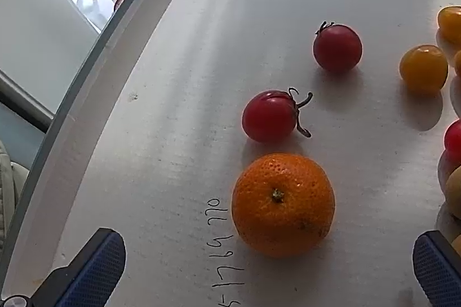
The orange at pixel (284, 200) width? In centimetres, please. 3.6 cm
Need depth of the orange at pixel (284, 200) from the camera. In centimetres, please. 11.3 cm
